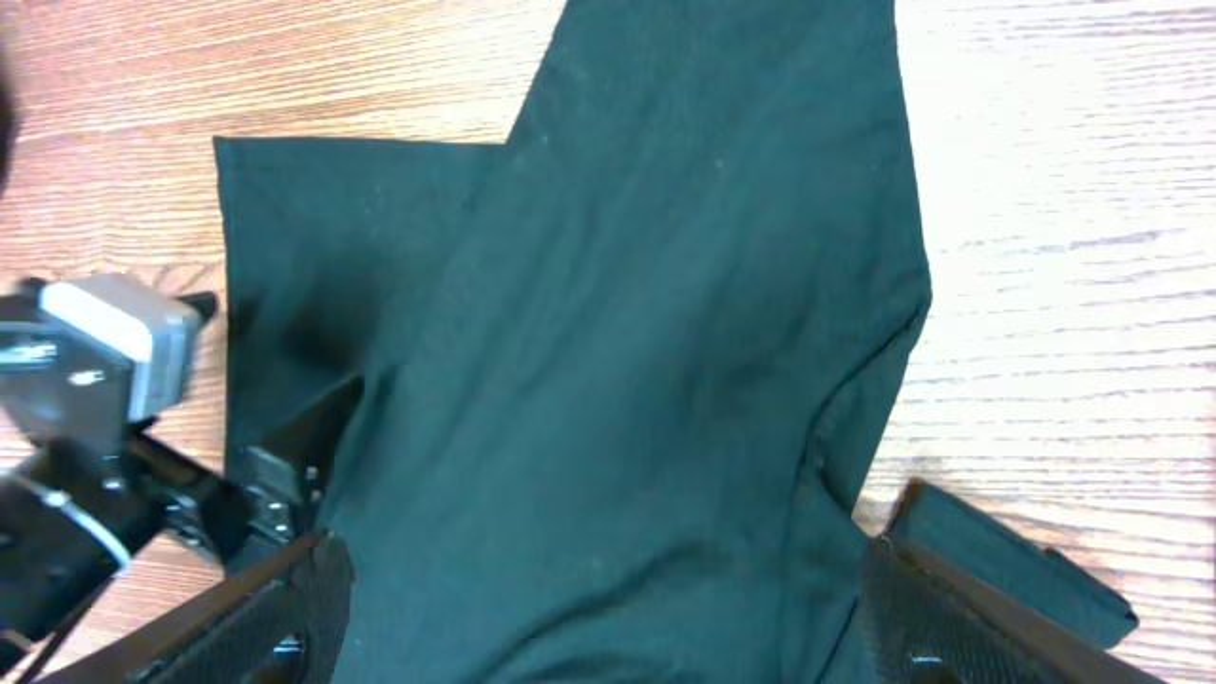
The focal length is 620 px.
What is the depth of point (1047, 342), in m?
0.27
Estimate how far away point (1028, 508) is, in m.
0.28
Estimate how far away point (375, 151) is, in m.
0.35
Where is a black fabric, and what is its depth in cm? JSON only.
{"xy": [664, 285], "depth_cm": 31.0}
